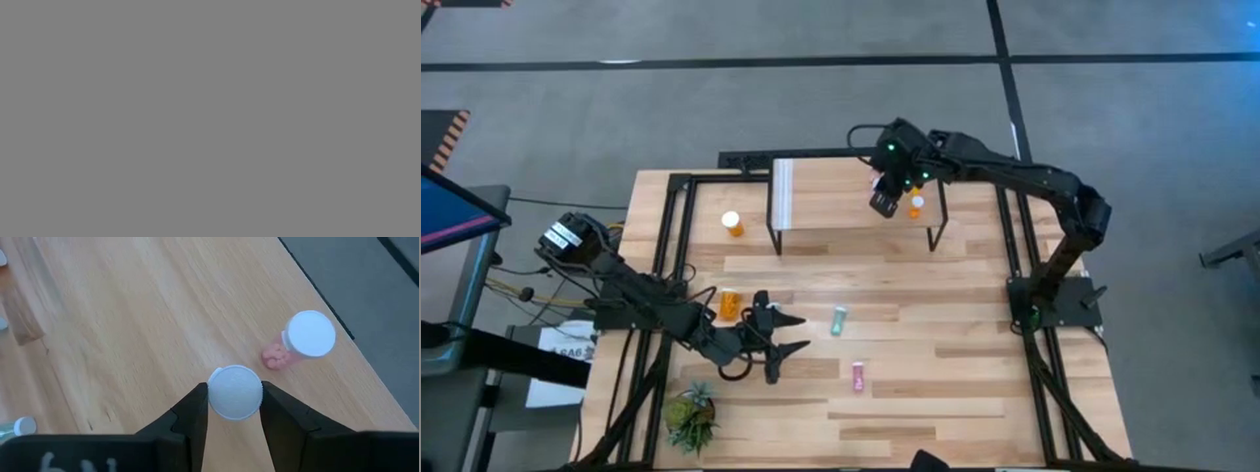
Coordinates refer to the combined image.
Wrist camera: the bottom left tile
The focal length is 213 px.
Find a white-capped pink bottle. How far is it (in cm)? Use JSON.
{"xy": [235, 391], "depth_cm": 10.1}
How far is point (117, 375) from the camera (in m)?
0.166
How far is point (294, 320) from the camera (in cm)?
11.5
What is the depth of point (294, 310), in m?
0.183
